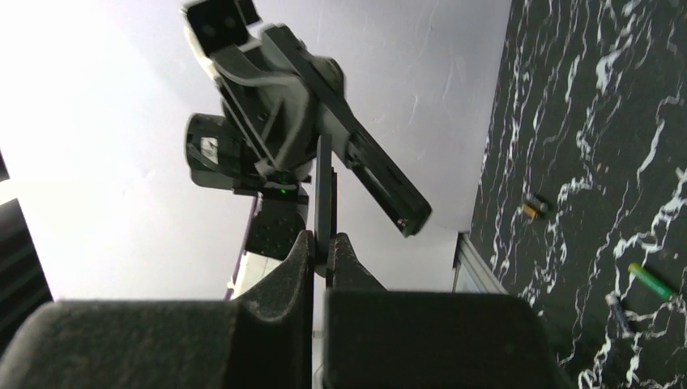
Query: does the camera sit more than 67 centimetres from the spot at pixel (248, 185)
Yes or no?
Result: no
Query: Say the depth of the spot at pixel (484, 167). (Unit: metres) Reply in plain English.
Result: The spot at pixel (484, 167) lies at roughly 0.681 metres from the camera.
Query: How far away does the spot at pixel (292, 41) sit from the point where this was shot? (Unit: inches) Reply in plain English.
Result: Seen from the camera, the spot at pixel (292, 41) lies at a depth of 10.3 inches.
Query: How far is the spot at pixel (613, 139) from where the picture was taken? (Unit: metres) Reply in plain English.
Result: In camera coordinates, the spot at pixel (613, 139) has a depth of 0.371 metres.
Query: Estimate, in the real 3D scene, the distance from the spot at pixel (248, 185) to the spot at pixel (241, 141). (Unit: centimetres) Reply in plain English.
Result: The distance separating the spot at pixel (248, 185) and the spot at pixel (241, 141) is roughly 4.6 centimetres.
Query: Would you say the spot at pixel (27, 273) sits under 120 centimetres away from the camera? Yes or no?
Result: no
